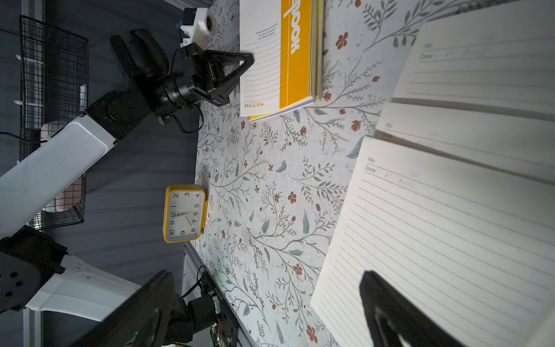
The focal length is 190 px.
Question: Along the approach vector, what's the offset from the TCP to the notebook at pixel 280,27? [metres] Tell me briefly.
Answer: 0.281 meters in the pointing direction.

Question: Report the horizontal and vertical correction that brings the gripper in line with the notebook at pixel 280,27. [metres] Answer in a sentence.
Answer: That's 0.014 meters to the right and 0.136 meters up.

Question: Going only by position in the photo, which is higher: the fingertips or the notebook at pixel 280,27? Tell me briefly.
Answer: The notebook at pixel 280,27 is higher in the photo.

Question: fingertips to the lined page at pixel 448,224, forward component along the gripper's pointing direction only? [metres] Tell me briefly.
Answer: 0.061 meters forward.

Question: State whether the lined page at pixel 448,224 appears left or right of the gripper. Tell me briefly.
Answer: Going by the photo, right.

